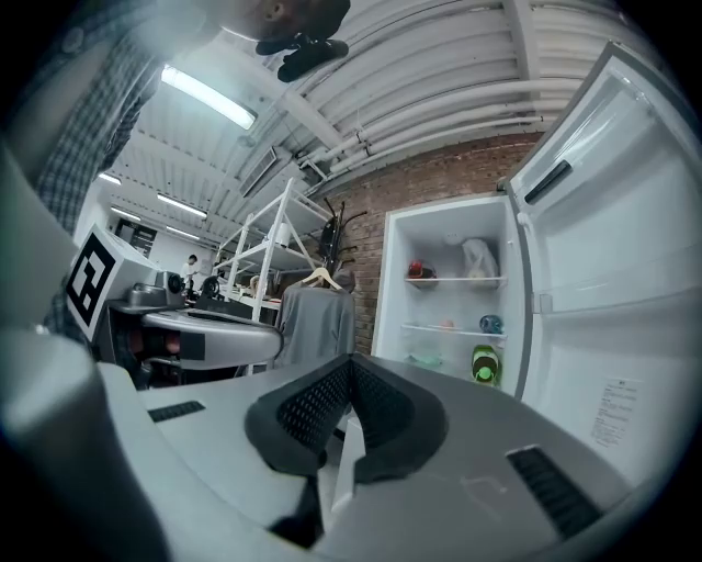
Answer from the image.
Need the farther of the green bottle located at column 485, row 363 and pixel column 357, row 226 from the camera.
Answer:
pixel column 357, row 226
For this photo, is pixel column 473, row 261 or pixel column 242, row 228 closer to the camera?
Answer:
pixel column 473, row 261
